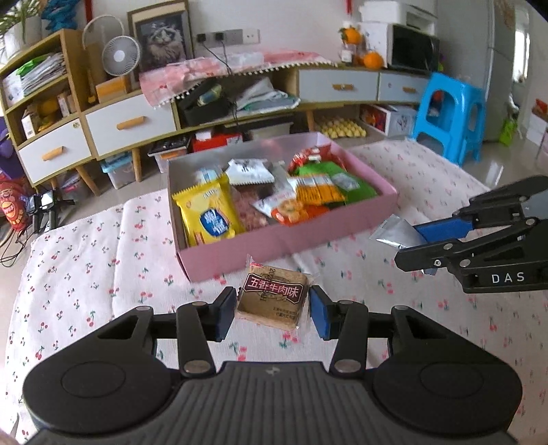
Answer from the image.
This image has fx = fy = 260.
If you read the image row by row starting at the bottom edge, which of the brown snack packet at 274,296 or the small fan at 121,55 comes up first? the brown snack packet
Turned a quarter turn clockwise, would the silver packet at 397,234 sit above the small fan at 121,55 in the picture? no
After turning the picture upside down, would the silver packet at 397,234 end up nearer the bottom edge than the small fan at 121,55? no
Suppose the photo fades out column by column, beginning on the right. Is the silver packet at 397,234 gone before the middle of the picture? yes
